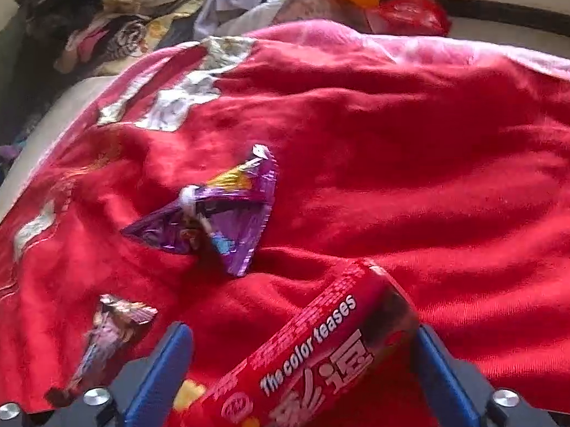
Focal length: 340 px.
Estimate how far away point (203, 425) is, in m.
0.095
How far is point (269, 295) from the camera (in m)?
0.139
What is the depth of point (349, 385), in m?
0.097
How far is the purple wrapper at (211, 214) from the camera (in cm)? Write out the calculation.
Real size ≈ 4.7 cm
Edges: (191, 184), (248, 268)
Apparent size = √((248 - 191)² + (268 - 184)²) = 102 px
Depth = focal length · real size / apparent size = 340 · 4.7 / 102 = 15.7 cm
